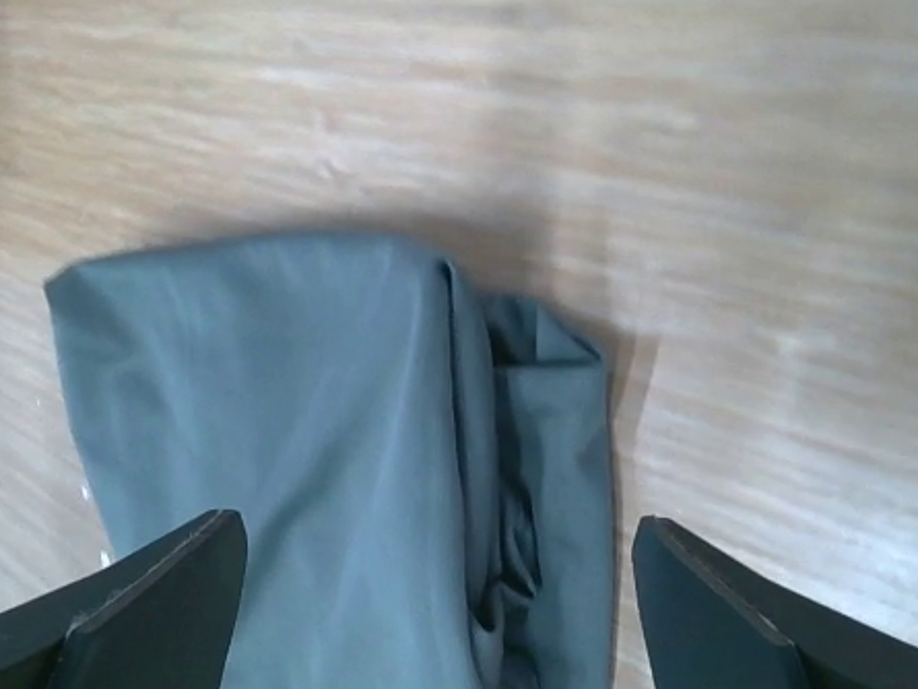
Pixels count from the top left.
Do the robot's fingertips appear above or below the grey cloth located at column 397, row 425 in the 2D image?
below
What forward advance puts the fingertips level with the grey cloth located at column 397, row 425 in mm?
approximately 65 mm
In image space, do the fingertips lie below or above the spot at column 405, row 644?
above
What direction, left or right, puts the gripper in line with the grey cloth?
left
